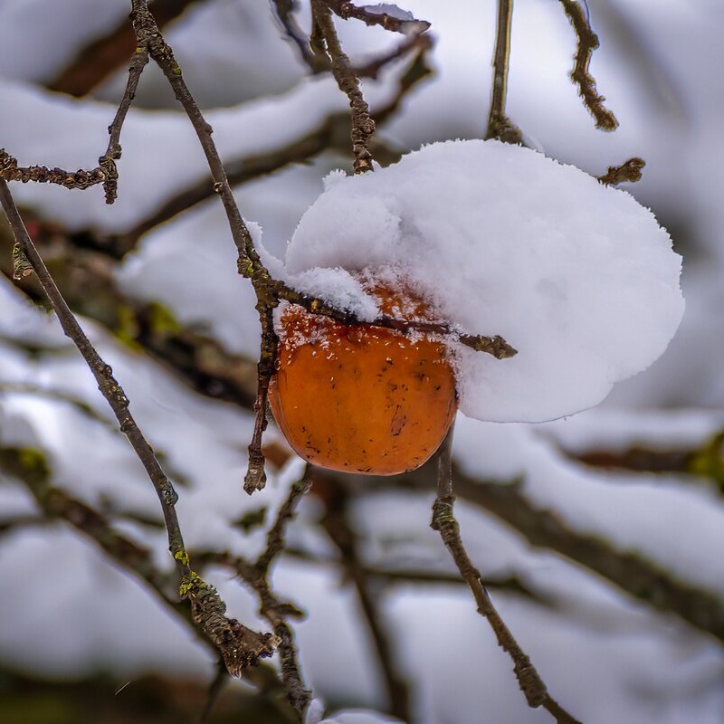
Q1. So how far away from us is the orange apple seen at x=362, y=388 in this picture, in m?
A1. 0.324 m.

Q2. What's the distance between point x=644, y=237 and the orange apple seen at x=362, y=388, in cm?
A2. 11.2 cm.

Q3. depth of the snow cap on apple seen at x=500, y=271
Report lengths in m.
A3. 0.327 m.

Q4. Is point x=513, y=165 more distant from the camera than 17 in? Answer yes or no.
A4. No.

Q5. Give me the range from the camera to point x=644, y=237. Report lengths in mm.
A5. 326 mm.

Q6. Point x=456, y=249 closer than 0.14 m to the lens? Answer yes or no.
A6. No.

